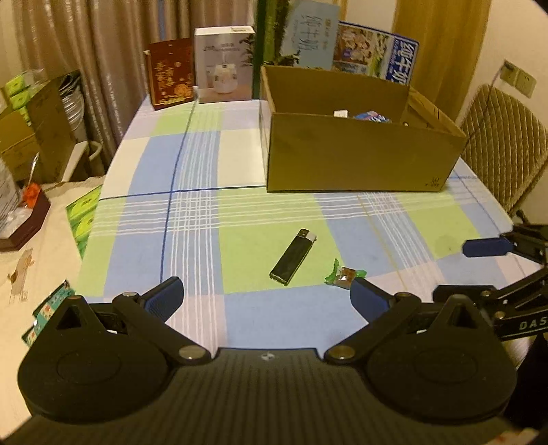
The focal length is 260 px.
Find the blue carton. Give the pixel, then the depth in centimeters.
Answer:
(399, 62), 56.5 centimeters

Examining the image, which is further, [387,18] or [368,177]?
[387,18]

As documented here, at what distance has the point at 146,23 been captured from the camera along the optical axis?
96.2 cm

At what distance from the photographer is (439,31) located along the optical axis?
1.826 ft

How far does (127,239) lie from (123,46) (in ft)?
4.541

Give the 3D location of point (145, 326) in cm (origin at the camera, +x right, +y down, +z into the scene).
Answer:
(-3.9, 3.5, 7.0)

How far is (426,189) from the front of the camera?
0.395 metres

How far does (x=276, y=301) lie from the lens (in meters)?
0.261

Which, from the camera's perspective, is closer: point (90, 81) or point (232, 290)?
point (232, 290)

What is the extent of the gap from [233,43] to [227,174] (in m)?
0.322

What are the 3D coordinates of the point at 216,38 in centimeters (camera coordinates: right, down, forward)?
(-11.0, -38.6, 44.7)

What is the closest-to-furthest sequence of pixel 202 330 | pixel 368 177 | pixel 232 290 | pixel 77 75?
pixel 202 330 → pixel 232 290 → pixel 368 177 → pixel 77 75

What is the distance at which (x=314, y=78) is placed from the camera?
1.418 ft

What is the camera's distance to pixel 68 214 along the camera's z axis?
0.534 m

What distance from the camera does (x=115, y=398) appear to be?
0.123ft

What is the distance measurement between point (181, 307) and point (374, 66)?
728 mm

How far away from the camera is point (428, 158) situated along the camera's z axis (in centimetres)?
33.8

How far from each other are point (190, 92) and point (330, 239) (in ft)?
1.586
